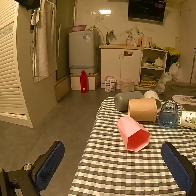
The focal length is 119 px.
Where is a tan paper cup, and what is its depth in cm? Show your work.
Pixel: (142, 109)
Edges: (142, 98), (142, 121)
Span in the image = 121 - 98 = 23 px
Physical span ≈ 7.4 cm
Distance from the camera = focal length × physical span / span in the image = 119 × 7.4 / 23 = 38.3 cm
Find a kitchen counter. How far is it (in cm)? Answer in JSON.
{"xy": [120, 47], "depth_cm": 183.2}
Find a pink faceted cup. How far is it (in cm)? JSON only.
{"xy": [133, 136], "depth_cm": 26.2}
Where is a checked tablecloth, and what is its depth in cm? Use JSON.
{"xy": [128, 179], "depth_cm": 21.4}
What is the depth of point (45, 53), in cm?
104.6
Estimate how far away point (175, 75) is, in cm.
190.2
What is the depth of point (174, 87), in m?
1.162
